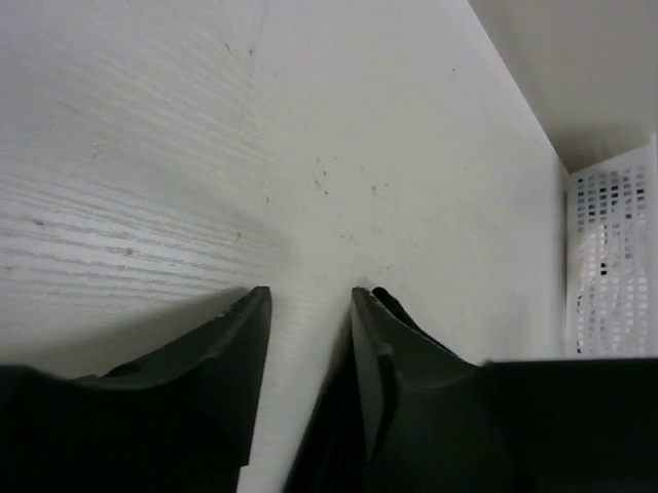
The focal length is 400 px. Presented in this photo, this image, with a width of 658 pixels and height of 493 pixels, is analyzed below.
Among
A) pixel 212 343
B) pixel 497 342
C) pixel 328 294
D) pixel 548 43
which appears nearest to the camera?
pixel 212 343

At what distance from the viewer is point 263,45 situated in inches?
6.21

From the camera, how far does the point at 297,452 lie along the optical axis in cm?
16.5

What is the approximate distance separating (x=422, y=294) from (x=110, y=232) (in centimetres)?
18.5

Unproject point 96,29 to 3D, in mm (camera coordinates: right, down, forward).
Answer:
(-63, -63, 111)

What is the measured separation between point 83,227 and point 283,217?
0.243 feet

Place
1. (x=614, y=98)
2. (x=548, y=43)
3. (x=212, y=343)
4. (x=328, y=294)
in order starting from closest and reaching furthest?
(x=212, y=343), (x=328, y=294), (x=548, y=43), (x=614, y=98)

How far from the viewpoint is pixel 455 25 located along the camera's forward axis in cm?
30.1

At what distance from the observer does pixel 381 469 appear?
0.262 feet

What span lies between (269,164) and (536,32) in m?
0.365

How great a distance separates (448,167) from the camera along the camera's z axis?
11.20 inches

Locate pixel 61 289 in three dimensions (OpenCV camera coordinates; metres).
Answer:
(-0.068, 0.010, 0.103)

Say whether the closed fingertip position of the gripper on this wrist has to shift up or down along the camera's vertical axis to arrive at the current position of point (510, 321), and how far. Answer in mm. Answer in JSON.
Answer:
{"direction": "down", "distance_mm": 50}

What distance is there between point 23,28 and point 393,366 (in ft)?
0.391

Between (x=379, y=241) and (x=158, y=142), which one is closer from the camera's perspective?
(x=158, y=142)

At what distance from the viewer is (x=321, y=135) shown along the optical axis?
7.16 inches

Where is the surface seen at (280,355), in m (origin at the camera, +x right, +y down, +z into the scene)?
(-0.016, 0.041, 0.160)

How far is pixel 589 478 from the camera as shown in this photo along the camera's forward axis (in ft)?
0.092

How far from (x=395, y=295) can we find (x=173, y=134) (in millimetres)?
146

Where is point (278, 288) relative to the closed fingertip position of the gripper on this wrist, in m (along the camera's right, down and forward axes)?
(-0.013, -0.002, 0.011)

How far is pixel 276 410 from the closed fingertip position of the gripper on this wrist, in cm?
4.8

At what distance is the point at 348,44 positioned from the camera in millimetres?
199

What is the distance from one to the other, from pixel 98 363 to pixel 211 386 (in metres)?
0.053

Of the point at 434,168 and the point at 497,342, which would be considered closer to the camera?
the point at 434,168

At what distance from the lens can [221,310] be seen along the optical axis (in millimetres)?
140

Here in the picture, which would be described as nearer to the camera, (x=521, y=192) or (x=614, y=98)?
(x=521, y=192)

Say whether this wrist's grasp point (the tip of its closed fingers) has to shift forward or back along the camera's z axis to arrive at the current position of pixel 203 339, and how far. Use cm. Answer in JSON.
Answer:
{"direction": "back", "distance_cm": 5.6}
